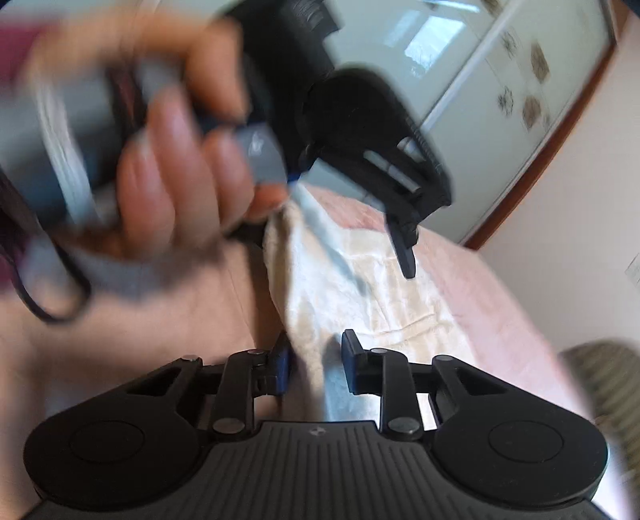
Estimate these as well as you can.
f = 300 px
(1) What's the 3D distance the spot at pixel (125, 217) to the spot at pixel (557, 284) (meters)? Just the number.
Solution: 1.559
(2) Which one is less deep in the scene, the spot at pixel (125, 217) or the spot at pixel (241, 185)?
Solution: spot at pixel (125, 217)
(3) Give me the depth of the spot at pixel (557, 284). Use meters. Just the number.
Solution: 1.097
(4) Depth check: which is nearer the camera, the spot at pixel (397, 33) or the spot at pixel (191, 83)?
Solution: spot at pixel (191, 83)
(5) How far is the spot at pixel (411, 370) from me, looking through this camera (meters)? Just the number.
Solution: 0.087
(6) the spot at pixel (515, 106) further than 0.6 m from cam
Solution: yep
